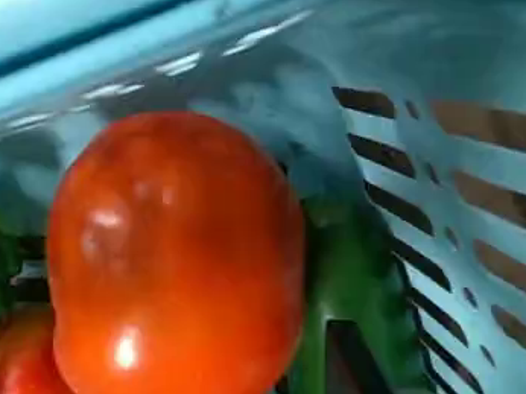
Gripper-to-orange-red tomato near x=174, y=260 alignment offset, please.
Right by 5 mm, then up by 24 mm.
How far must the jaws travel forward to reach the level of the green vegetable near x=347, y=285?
29 mm.
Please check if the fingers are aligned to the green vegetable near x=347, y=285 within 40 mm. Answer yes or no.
No.
